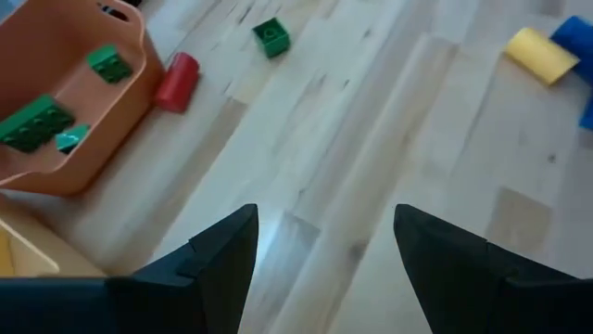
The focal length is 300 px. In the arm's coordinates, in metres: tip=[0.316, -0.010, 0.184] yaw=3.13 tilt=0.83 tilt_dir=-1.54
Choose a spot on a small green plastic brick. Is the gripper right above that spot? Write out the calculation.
Small green plastic brick: pixel (272, 36)
Spot straight below the gripper: (319, 282)
Error right in the picture: about -0.046 m
Error up in the picture: about 0.256 m
Picture right, in the arm's axes = (cos(yaw), sin(yaw)) = (cos(3.13), sin(3.13)) = (-1.000, 0.012)
Picture up, in the arm's axes = (-sin(yaw), cos(yaw)) = (-0.012, -1.000)
Move = error right * picture right + error up * picture up = -0.046 * (-1.000, 0.012) + 0.256 * (-0.012, -1.000) = (0.043, -0.257) m
New position = tip + move = (0.316, -0.010) + (0.043, -0.257) = (0.359, -0.267) m
Length of the move = sqrt(0.043^2 + (-0.257)^2) = 0.261 m
Lined up (within 0.02 m)? 0.261 >= 0.02, so no
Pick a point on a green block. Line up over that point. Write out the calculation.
Green block: pixel (109, 66)
Spot straight below the gripper: (319, 282)
Error right in the picture: about -0.229 m
Error up in the picture: about 0.223 m
Picture right, in the arm's axes = (cos(yaw), sin(yaw)) = (cos(3.13), sin(3.13)) = (-1.000, 0.012)
Picture up, in the arm's axes = (-sin(yaw), cos(yaw)) = (-0.012, -1.000)
Move = error right * picture right + error up * picture up = -0.229 * (-1.000, 0.012) + 0.223 * (-0.012, -1.000) = (0.226, -0.226) m
New position = tip + move = (0.316, -0.010) + (0.226, -0.226) = (0.542, -0.236) m
Length of the move = sqrt(0.226^2 + (-0.226)^2) = 0.320 m
Lined up already (within 0.02 m)? 0.320 >= 0.02, so no
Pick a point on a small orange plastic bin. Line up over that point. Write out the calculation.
Small orange plastic bin: pixel (54, 29)
Spot straight below the gripper: (319, 282)
Error right in the picture: about -0.289 m
Error up in the picture: about 0.258 m
Picture right, in the arm's axes = (cos(yaw), sin(yaw)) = (cos(3.13), sin(3.13)) = (-1.000, 0.012)
Picture up, in the arm's axes = (-sin(yaw), cos(yaw)) = (-0.012, -1.000)
Move = error right * picture right + error up * picture up = -0.289 * (-1.000, 0.012) + 0.258 * (-0.012, -1.000) = (0.286, -0.261) m
New position = tip + move = (0.316, -0.010) + (0.286, -0.261) = (0.602, -0.271) m
Length of the move = sqrt(0.286^2 + (-0.261)^2) = 0.387 m
Lined up already (within 0.02 m)? 0.387 >= 0.02, so no
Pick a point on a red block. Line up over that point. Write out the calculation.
Red block: pixel (178, 86)
Spot straight below the gripper: (319, 282)
Error right in the picture: about -0.147 m
Error up in the picture: about 0.194 m
Picture right, in the arm's axes = (cos(yaw), sin(yaw)) = (cos(3.13), sin(3.13)) = (-1.000, 0.012)
Picture up, in the arm's axes = (-sin(yaw), cos(yaw)) = (-0.012, -1.000)
Move = error right * picture right + error up * picture up = -0.147 * (-1.000, 0.012) + 0.194 * (-0.012, -1.000) = (0.145, -0.196) m
New position = tip + move = (0.316, -0.010) + (0.145, -0.196) = (0.461, -0.206) m
Length of the move = sqrt(0.145^2 + (-0.196)^2) = 0.244 m
Lined up already (within 0.02 m)? 0.244 >= 0.02, so no
